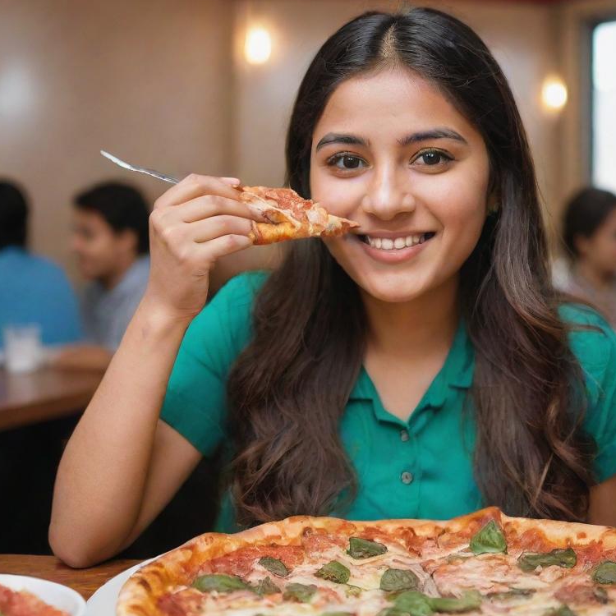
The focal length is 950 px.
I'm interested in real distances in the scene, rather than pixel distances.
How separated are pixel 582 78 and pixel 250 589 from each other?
9.44 meters

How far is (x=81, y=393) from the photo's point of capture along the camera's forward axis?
3.72 m

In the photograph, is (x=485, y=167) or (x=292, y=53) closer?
(x=485, y=167)

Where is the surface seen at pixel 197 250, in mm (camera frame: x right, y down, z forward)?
(-165, -86, 1429)

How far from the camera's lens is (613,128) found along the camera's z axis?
9787 mm

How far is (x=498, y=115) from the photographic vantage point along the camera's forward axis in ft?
5.74

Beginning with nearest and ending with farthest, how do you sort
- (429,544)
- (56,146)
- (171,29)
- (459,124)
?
(429,544) < (459,124) < (56,146) < (171,29)

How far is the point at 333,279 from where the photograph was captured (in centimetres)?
194

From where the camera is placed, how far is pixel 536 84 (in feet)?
32.0

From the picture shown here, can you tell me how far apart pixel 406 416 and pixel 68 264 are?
5.94 m

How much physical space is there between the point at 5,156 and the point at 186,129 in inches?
92.8

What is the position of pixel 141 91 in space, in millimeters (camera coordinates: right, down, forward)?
(-1417, -1847, 8153)

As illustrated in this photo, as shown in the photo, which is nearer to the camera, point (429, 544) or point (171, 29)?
point (429, 544)

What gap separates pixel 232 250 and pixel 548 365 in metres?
0.68

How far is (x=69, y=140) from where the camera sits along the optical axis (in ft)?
24.0

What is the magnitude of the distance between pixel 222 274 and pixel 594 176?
6.78 m

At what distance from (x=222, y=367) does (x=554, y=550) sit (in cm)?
78

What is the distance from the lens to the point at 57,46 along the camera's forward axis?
7.22 metres

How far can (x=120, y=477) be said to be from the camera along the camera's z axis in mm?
1497

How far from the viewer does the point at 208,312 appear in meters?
1.94

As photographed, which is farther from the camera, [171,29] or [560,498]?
[171,29]

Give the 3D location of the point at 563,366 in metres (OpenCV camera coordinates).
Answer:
(0.48, 0.11, 1.78)

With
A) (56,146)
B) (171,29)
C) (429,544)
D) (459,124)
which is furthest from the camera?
(171,29)
